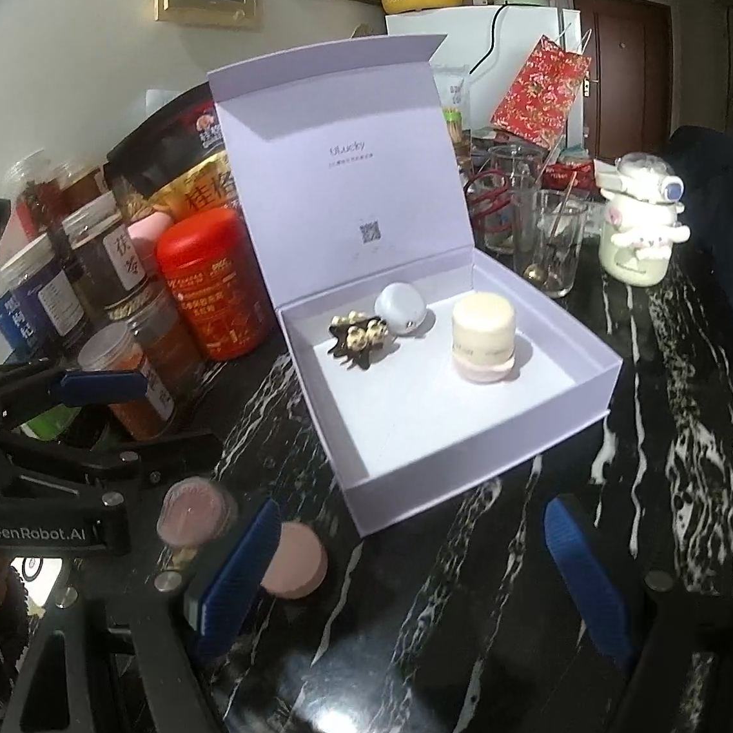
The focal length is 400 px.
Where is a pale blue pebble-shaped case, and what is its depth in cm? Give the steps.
Position in the image: (401, 309)
Endpoints: (385, 287), (417, 328)
Span in pixels = √((417 - 385)² + (328 - 287)²) = 52 px
Physical span ≈ 5.2 cm
Depth = focal length × physical span / span in pixels = 400 × 5.2 / 52 = 40.0 cm
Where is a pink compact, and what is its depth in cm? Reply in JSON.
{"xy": [192, 512], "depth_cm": 23.6}
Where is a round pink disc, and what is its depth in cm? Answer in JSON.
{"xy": [297, 561], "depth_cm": 22.8}
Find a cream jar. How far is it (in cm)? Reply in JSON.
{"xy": [484, 338], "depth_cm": 30.7}
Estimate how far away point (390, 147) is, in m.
0.34
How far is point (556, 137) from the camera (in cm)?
66.4
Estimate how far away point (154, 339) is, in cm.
33.3
